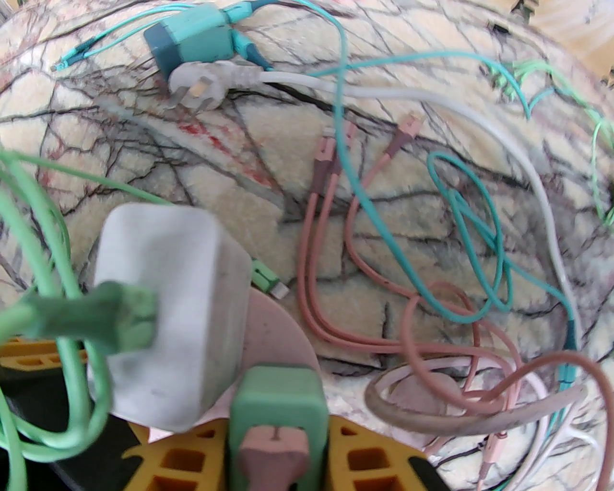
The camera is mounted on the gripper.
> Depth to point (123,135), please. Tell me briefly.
The distance between the lens and point (123,135) is 17.1 cm.
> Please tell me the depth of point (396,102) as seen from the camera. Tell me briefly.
The distance between the lens and point (396,102) is 16.8 cm.
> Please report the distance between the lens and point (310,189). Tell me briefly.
The depth of point (310,189) is 16.0 cm.
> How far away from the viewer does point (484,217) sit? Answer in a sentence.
From the viewpoint of this photo, point (484,217) is 15.4 cm away.
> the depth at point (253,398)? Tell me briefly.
The picture puts point (253,398) at a depth of 6.9 cm.
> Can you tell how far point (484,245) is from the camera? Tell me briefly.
Point (484,245) sits 15.1 cm from the camera.
